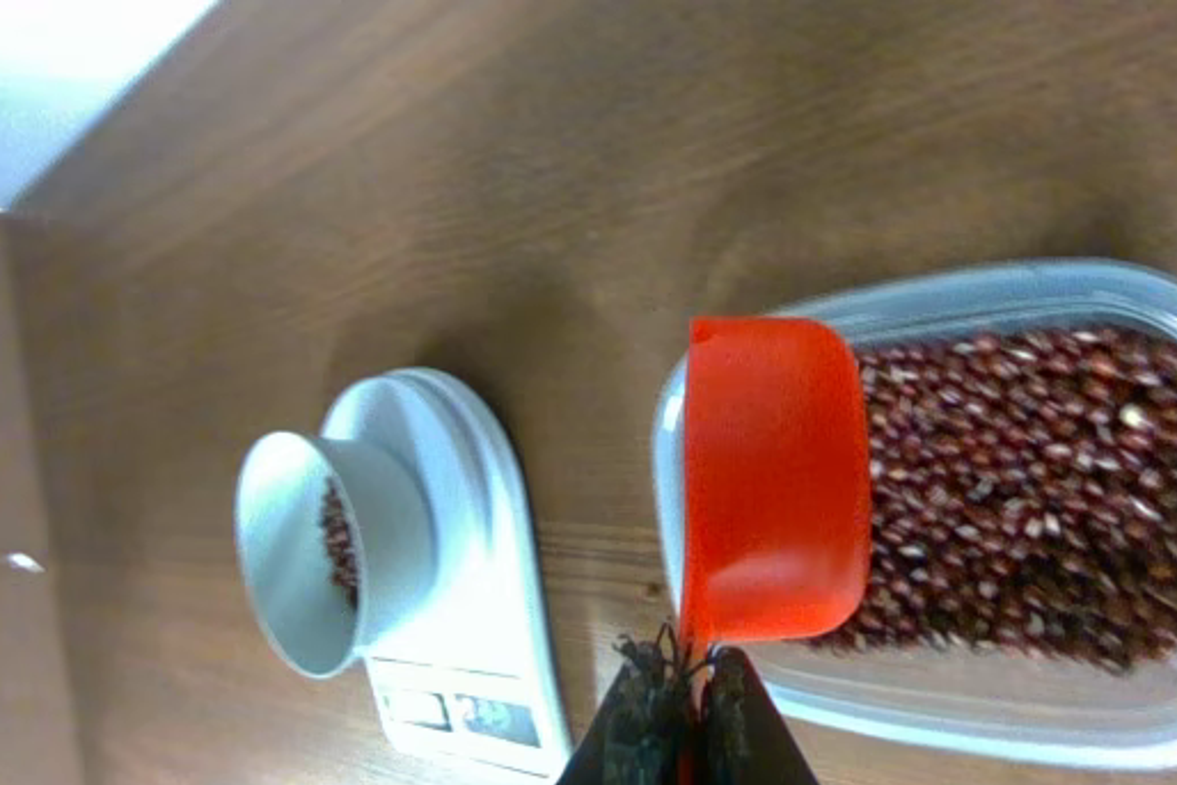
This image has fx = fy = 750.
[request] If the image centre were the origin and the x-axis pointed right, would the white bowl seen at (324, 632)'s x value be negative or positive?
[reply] negative
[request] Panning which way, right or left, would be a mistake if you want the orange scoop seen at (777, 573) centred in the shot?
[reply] left
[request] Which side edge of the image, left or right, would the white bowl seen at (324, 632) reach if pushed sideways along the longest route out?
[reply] right
